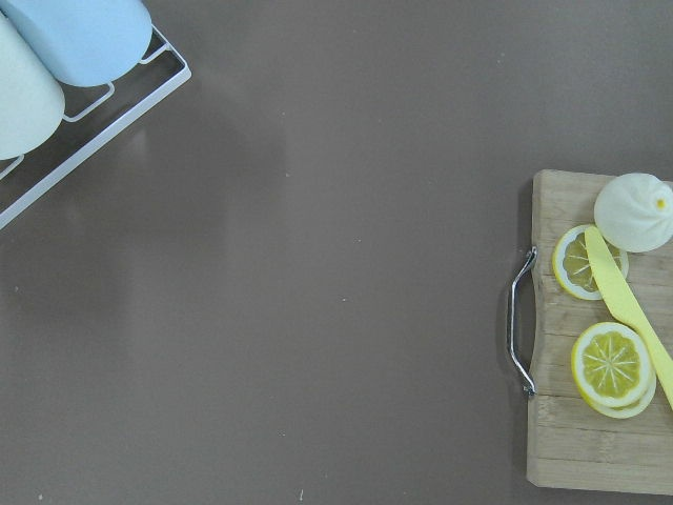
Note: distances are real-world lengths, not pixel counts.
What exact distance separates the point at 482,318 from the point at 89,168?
32.9 centimetres

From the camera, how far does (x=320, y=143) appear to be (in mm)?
395

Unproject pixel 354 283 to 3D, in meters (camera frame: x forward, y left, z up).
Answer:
(0.379, -0.014, -0.022)

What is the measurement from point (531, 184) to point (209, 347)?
28.5 cm

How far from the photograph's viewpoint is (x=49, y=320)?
366 millimetres

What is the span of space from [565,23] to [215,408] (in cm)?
42.9

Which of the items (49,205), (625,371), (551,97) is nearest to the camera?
(625,371)

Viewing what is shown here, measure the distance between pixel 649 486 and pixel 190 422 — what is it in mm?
338

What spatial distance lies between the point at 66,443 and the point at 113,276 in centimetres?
12.4

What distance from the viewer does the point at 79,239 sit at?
1.234 ft

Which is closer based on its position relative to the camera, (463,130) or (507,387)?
(507,387)

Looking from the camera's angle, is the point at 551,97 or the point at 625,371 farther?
the point at 551,97

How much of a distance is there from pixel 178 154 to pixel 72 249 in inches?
4.30

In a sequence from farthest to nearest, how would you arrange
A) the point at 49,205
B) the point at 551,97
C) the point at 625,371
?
the point at 551,97 → the point at 49,205 → the point at 625,371

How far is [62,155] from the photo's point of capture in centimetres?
38.3

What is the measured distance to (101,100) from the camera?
1.269 feet

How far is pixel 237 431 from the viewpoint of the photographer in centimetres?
35.9

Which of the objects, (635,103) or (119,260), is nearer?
(119,260)

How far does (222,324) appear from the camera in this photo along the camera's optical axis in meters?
0.37

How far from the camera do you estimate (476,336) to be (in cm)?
37.7

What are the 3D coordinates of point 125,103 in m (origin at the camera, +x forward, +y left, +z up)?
(0.391, 0.169, 0.121)

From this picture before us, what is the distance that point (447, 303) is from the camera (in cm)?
38.0

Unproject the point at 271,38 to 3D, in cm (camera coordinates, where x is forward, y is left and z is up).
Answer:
(40.8, 5.4, 18.1)
